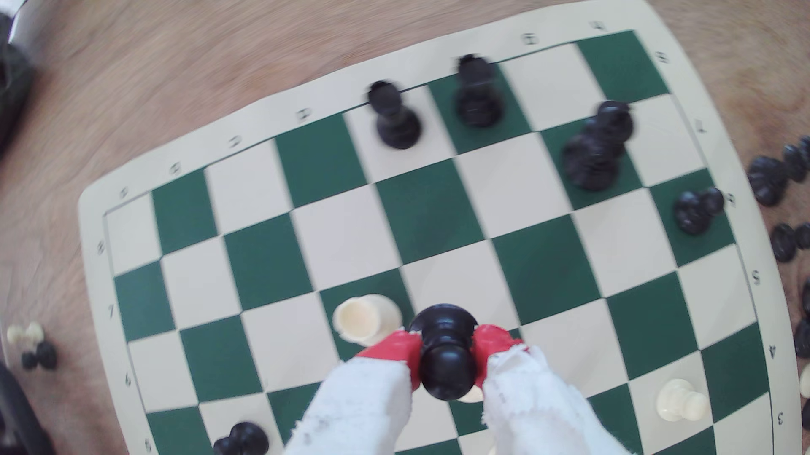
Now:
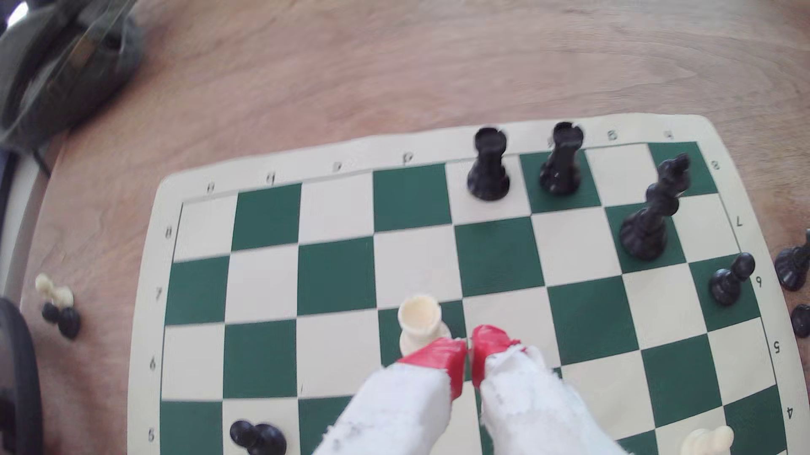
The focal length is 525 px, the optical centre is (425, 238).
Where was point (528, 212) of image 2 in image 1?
[452, 154]
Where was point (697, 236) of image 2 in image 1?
[653, 152]
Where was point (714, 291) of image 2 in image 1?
[680, 218]
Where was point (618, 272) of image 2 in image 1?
[566, 210]
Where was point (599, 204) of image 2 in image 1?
[530, 129]
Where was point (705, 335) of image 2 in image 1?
[675, 272]
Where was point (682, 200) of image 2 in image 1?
[635, 107]
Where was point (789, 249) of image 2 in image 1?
[763, 158]
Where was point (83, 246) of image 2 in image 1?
[34, 281]
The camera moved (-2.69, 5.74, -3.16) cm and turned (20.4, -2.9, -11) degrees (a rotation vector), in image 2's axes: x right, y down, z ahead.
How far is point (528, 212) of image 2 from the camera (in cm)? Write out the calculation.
In image 1: (452, 154)
Lens distortion: small
Corrected for the turn = (452, 154) rotated by (-20.4, 2.9, 11) degrees = (477, 351)
Parallax in y = 351 − 212 = 139 px
Pixels from centre = 351 − 238 = 113 px
Depth = (focal length × move down − pixels from centre × move ahead) ÷ parallax = (525 × 5.74 − 113 × (-3.16)) ÷ 139 = (3013.5 − (-357.08)) ÷ 139 = 3370.58 ÷ 139 = 24.2 cm
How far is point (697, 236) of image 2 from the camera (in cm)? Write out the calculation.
In image 1: (653, 152)
Lens distortion: too large to triangulate
Depth by eye ≈ 23.3 cm
